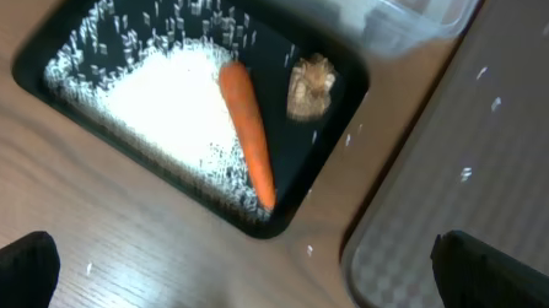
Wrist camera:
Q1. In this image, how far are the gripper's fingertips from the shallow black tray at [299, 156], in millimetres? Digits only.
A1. 286

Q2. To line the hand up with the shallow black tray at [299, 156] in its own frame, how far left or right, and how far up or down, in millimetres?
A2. right: 48, down: 131

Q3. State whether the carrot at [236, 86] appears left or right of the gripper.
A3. left

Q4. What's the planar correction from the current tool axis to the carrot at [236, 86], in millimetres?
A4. left: 11, down: 65

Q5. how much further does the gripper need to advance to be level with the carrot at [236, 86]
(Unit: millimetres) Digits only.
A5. 263

